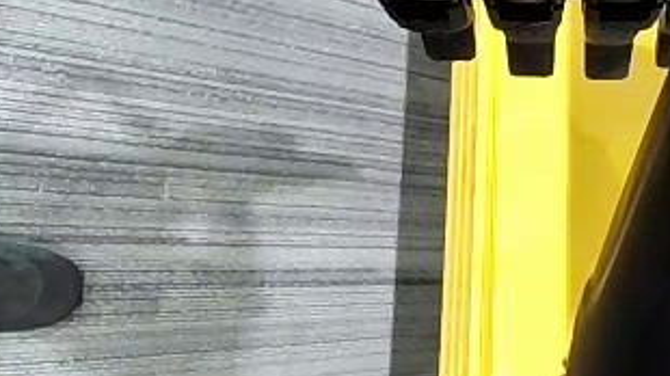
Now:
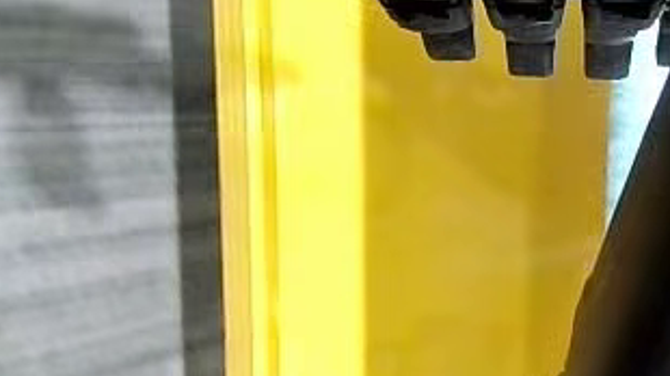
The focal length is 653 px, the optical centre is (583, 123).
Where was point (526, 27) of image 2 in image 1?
on the gripper
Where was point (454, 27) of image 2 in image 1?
on the gripper
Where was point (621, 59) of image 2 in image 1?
on the gripper
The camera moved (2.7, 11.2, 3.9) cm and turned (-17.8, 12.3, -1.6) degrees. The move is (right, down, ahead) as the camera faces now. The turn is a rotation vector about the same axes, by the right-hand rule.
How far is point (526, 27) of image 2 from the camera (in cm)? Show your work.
Match in image 1: it moves with the camera, so can't triangulate
Estimated depth ≈ 14.5 cm
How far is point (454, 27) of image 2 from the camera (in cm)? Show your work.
Match in image 1: it moves with the camera, so can't triangulate
Estimated depth ≈ 13.3 cm
